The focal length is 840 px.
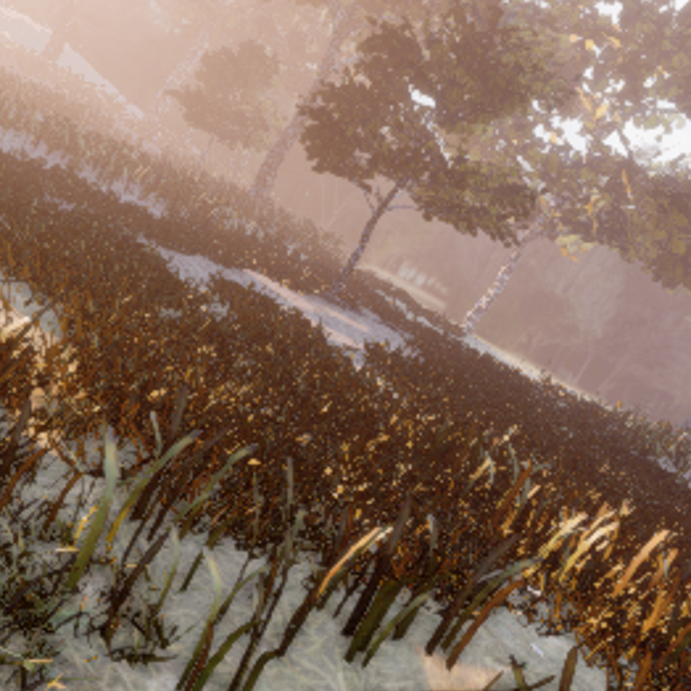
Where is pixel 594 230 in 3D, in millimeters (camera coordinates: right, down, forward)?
(10921, -5298, 40244)

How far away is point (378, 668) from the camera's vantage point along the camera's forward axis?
6.32 m

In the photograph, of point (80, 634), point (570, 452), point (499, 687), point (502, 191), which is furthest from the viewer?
point (502, 191)

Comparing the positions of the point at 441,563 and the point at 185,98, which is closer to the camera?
the point at 441,563

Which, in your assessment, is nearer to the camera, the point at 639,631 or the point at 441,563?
the point at 441,563

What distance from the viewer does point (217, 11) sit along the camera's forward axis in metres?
55.4

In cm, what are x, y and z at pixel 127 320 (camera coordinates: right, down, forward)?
(-290, -34, 1074)

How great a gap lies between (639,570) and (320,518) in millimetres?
5061

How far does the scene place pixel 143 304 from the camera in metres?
12.1

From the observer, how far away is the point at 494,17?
79.2 ft

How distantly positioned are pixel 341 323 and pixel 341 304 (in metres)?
3.20

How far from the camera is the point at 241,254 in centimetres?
2336

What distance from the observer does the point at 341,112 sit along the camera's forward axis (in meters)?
22.7

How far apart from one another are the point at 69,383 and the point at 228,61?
3859 cm

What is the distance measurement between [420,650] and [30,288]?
6.85 metres

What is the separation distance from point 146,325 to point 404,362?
851cm

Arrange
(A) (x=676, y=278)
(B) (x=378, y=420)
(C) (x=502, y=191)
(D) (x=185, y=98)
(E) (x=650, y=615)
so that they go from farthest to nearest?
(D) (x=185, y=98) > (A) (x=676, y=278) > (C) (x=502, y=191) > (B) (x=378, y=420) > (E) (x=650, y=615)

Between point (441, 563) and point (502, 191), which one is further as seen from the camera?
point (502, 191)

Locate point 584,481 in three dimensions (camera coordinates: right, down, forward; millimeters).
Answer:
(4215, 2456, 16402)

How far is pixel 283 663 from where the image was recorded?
18.8 feet

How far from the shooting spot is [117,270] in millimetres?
12781

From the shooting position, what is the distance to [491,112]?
22110mm

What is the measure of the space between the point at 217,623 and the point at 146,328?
6791mm
